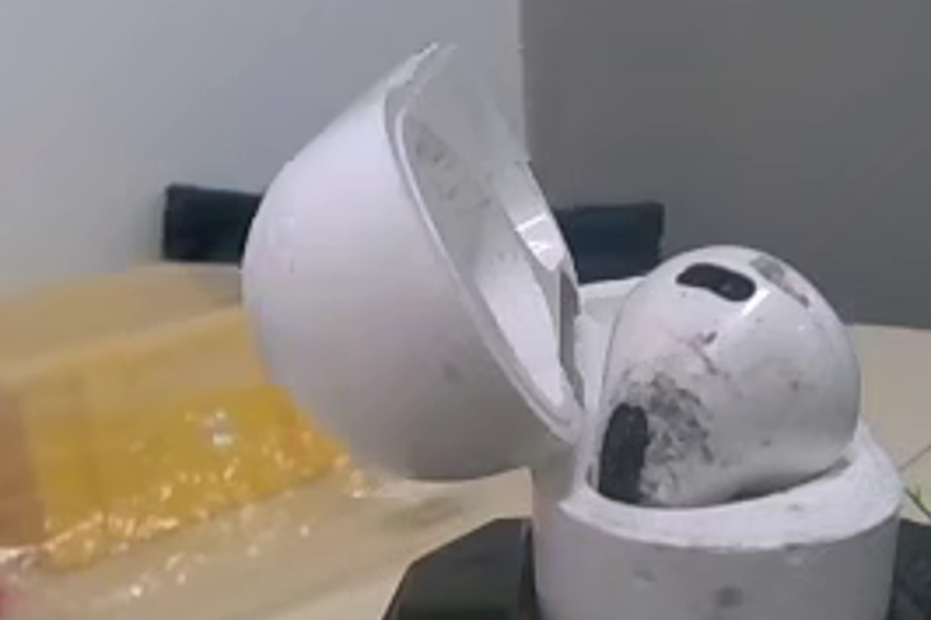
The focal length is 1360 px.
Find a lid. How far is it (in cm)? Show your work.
Location: (414, 299)
Opposite edges: (336, 121), (490, 471)
Size in pixels = sqrt((490 - 336)**2 + (471 - 121)**2) = 382 px
Physical size ~ 2.0 cm
Depth = focal length * physical size / size in pixels = 1360 * 2.0 / 382 = 7.1 cm
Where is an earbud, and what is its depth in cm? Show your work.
Location: (733, 373)
Opposite edges: (603, 378), (859, 378)
Size in pixels = 859 - 603 = 256 px
Physical size ~ 1.4 cm
Depth = focal length * physical size / size in pixels = 1360 * 1.4 / 256 = 7.4 cm
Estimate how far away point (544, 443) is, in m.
0.07
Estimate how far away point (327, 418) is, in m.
0.07
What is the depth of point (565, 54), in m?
0.93
